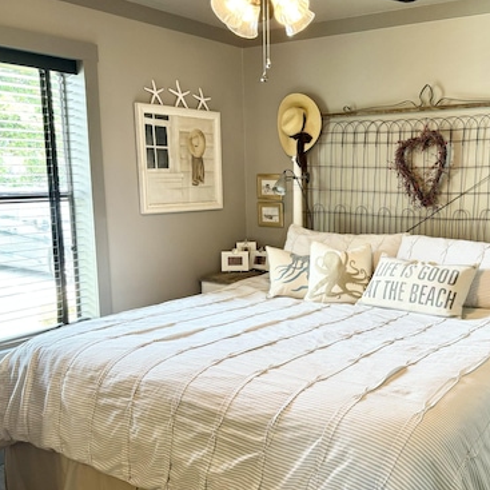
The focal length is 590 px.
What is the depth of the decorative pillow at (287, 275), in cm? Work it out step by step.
Edge pixels: (273, 247), (273, 297)
Physical span ≈ 29.1 cm
Span in pixels = 297 − 247 = 50 px
Depth = focal length × physical span / span in pixels = 590 × 29.1 / 50 = 343.4 cm
